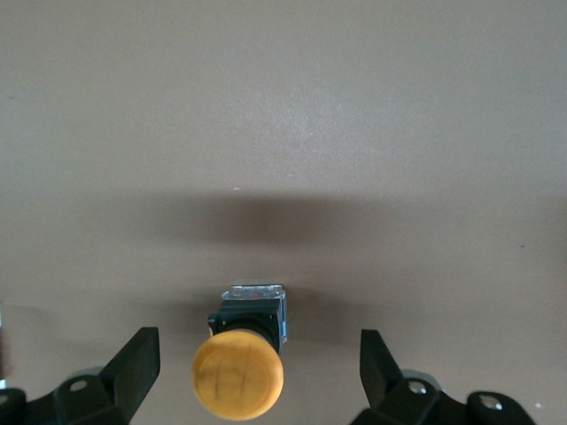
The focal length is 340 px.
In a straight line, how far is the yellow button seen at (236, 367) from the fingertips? approx. 1.1 in
